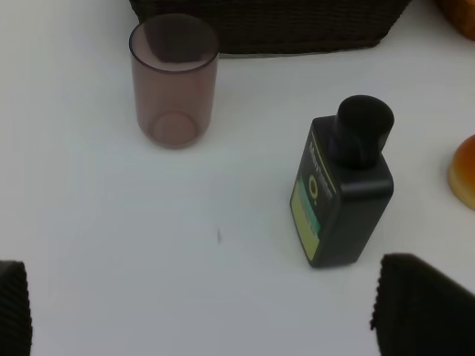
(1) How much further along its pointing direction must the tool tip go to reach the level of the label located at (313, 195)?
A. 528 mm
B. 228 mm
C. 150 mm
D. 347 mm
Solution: B. 228 mm
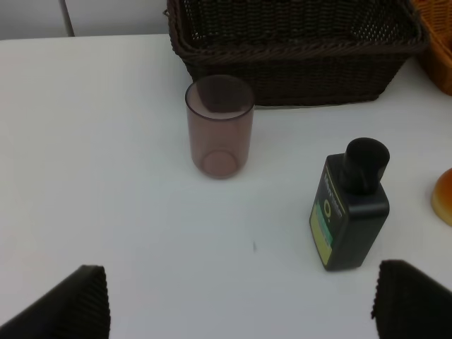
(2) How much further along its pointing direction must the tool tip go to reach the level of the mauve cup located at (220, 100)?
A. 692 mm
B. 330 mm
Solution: B. 330 mm
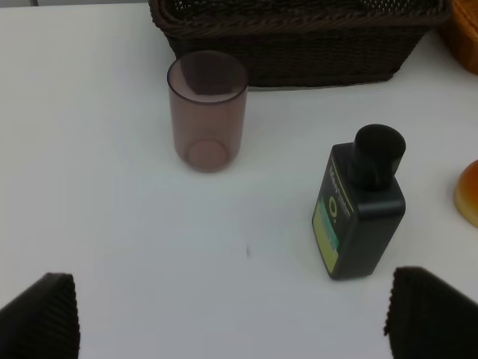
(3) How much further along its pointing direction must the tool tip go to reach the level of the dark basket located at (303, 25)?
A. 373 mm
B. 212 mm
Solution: A. 373 mm
